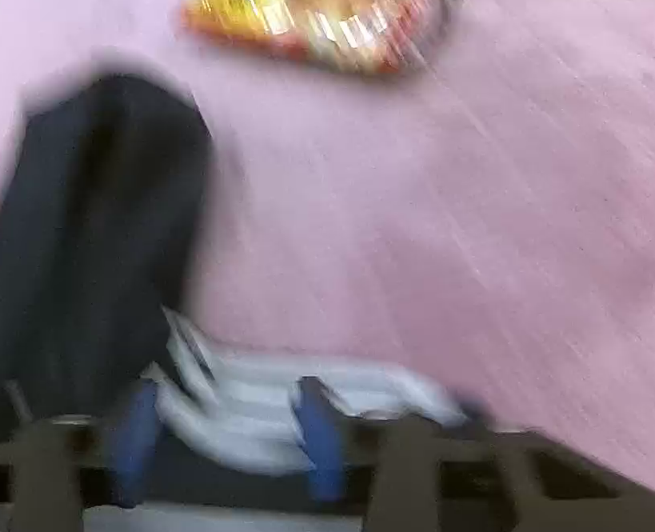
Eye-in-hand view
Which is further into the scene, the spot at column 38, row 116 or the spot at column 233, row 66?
the spot at column 233, row 66
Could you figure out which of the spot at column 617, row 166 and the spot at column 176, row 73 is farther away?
the spot at column 176, row 73
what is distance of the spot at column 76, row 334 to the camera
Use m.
around 0.303 meters
